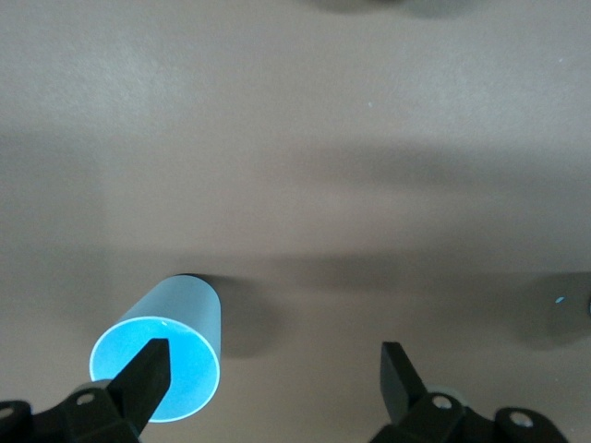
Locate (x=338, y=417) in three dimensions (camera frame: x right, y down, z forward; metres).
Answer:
(0.038, 0.183, 0.339)

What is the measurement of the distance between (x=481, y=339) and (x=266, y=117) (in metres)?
0.272

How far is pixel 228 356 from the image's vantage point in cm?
31.2

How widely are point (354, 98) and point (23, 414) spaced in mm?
245

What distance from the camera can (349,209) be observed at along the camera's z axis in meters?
0.282

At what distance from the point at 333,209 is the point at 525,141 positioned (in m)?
0.158

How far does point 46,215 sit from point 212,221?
4.87 inches

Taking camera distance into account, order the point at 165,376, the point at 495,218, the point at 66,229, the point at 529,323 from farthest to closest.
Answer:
1. the point at 529,323
2. the point at 495,218
3. the point at 66,229
4. the point at 165,376

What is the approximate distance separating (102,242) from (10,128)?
9.8 centimetres

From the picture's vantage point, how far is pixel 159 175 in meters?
0.264

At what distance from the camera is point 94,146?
255 millimetres

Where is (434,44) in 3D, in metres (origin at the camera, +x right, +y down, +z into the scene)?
(0.097, -0.128, 0.252)

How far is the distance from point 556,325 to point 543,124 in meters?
0.185

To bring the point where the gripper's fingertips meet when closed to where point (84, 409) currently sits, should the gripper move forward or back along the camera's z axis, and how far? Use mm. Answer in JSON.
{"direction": "back", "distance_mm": 65}

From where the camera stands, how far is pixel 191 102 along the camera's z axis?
0.252 metres

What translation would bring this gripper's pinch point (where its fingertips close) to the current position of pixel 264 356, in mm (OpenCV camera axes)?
(-19, 53, 150)

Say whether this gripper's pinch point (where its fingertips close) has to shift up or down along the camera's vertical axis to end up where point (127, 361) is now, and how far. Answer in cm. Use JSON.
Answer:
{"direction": "down", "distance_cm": 3.2}

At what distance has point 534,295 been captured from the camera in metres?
0.316

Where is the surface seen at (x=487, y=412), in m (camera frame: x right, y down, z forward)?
(0.186, 0.185, 0.350)

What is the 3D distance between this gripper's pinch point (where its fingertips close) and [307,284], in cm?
13.5

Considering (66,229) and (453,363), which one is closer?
(66,229)

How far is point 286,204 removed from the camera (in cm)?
27.7

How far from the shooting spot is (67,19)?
232 millimetres

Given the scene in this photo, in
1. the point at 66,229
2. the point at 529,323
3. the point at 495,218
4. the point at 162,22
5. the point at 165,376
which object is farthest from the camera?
the point at 529,323

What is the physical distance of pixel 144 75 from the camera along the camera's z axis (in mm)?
244

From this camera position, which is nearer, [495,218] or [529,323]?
[495,218]

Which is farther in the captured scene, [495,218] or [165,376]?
[495,218]
